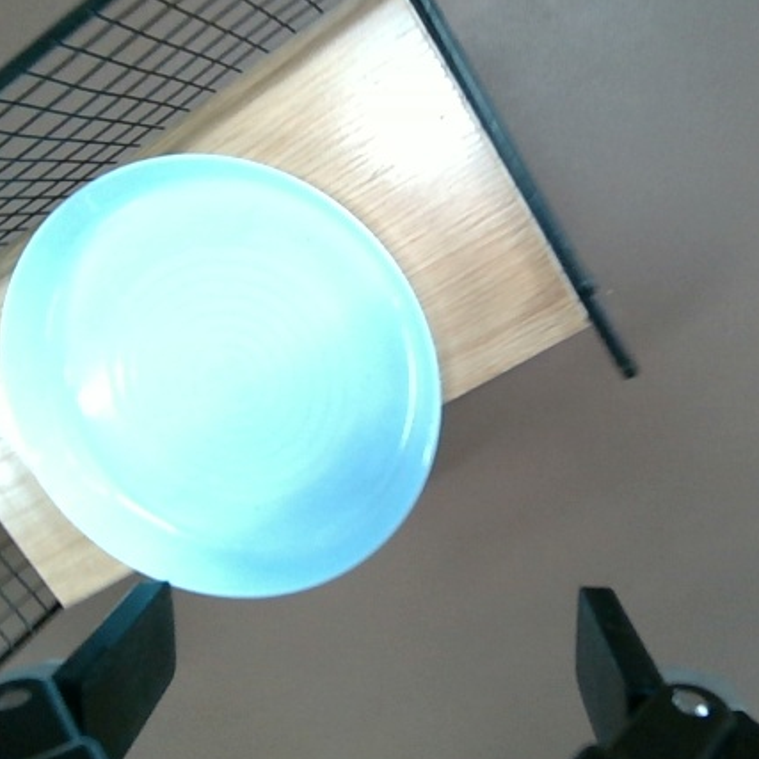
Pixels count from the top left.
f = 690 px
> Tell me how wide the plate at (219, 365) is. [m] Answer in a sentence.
For the plate at (219, 365), the width is 0.186 meters.
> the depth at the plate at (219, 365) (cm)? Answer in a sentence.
The range from the camera to the plate at (219, 365) is 29.2 centimeters.
